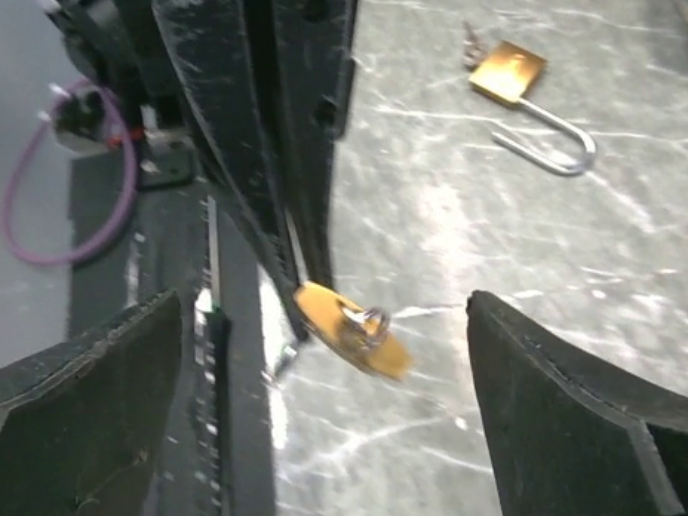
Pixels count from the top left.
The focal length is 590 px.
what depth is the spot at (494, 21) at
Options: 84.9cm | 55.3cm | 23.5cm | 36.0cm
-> 55.3cm
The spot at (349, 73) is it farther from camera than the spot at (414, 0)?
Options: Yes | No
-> No
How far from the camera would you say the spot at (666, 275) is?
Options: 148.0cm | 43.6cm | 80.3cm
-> 43.6cm
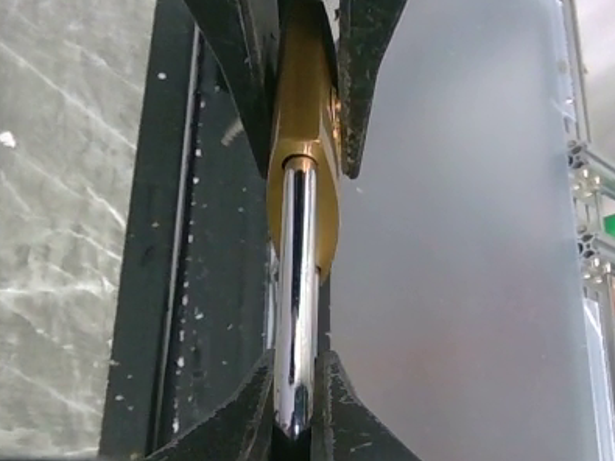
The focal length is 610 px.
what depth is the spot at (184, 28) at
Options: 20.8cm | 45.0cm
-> 45.0cm
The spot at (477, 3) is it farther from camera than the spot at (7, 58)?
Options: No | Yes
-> Yes
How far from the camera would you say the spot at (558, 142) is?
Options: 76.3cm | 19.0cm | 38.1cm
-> 76.3cm
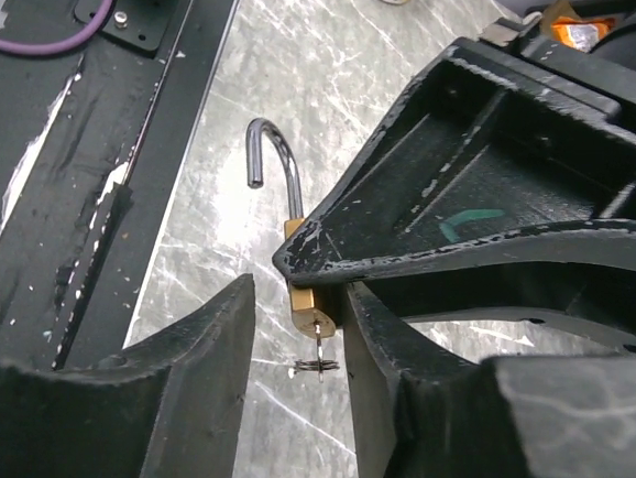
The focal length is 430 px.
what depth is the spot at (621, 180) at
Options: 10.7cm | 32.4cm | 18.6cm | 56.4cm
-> 10.7cm
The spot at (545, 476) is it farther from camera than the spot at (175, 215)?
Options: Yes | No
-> No
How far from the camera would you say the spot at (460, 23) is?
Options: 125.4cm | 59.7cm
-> 59.7cm
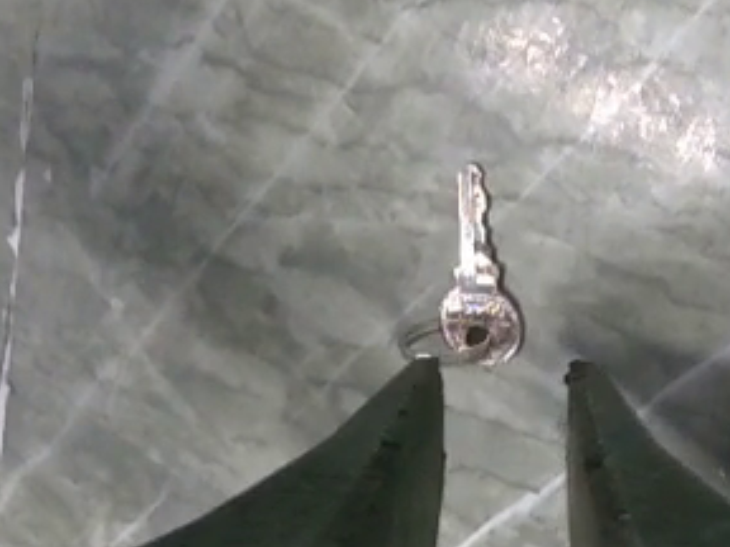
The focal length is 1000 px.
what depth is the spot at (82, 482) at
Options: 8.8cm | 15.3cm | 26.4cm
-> 26.4cm
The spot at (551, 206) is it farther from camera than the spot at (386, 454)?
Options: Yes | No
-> Yes
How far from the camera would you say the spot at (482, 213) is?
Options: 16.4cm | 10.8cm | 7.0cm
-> 16.4cm
